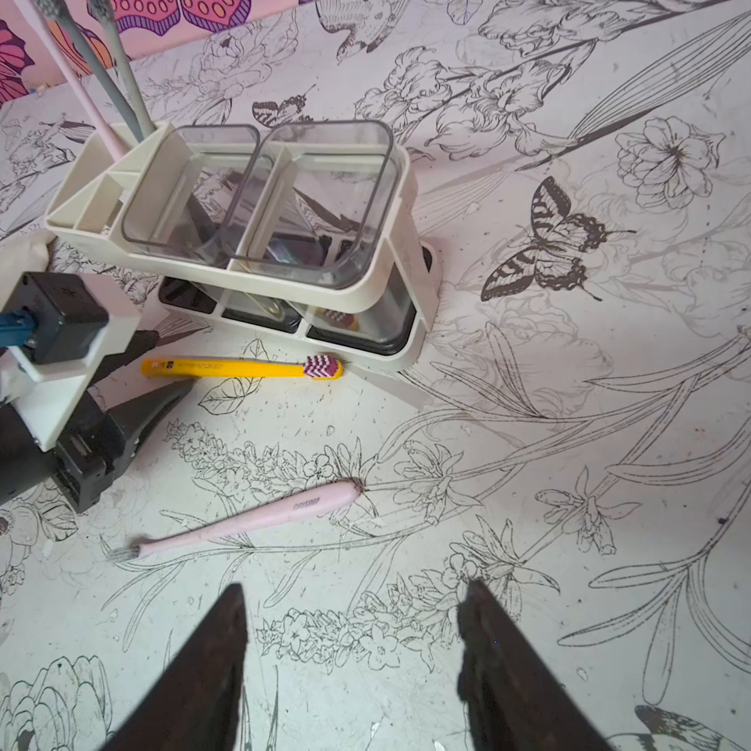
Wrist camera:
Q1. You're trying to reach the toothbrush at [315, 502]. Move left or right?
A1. Confirmed: left.

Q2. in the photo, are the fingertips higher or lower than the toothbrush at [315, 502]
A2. The fingertips are lower in the photo.

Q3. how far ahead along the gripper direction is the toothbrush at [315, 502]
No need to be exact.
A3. 5 in or so.

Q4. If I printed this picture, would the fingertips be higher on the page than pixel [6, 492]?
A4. No.

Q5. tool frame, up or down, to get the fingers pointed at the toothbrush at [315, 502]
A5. Move down.

